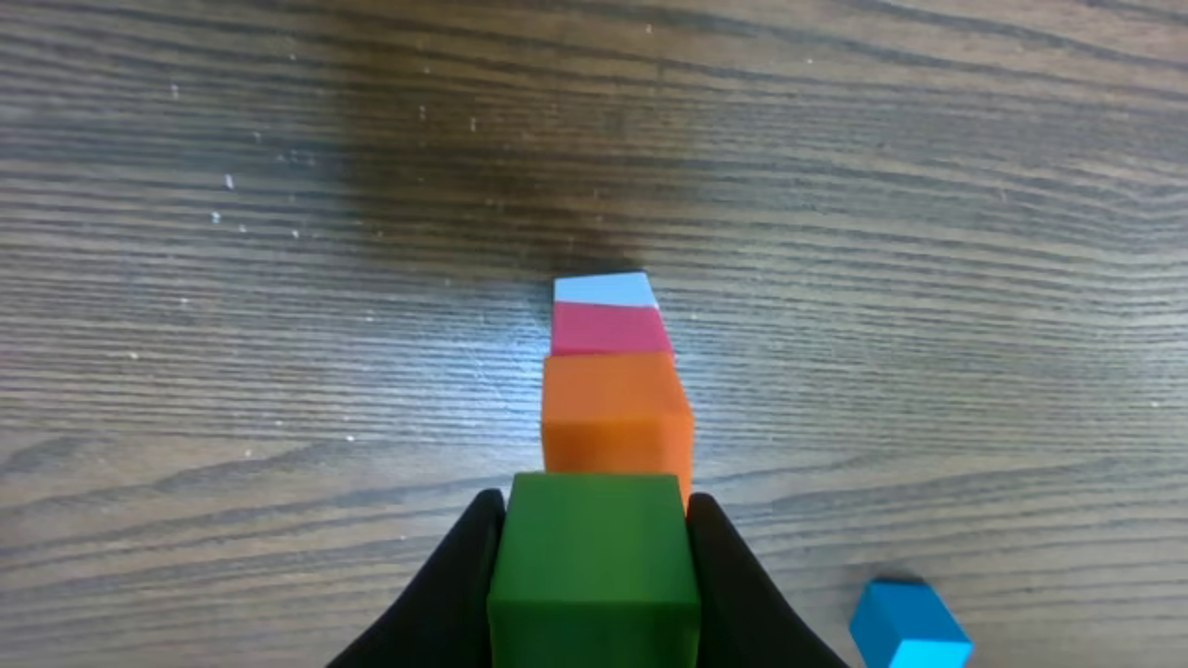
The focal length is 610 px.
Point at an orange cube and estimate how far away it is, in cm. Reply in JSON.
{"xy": [617, 414], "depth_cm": 11.0}
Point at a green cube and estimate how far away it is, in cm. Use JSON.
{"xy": [591, 600], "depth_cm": 7.7}
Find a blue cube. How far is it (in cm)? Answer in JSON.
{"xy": [910, 637], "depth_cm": 20.3}
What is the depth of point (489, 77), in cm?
15.1
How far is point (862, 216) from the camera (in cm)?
17.0
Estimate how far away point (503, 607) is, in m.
0.078
